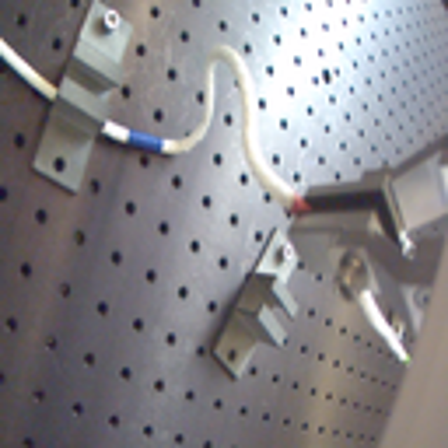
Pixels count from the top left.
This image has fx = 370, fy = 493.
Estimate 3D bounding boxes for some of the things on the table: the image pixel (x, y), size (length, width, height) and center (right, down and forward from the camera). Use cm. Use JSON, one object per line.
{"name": "gray metal bracket", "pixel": [253, 320], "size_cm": [8.9, 3.6, 2.9], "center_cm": [3.2, 4.6, 26.6]}

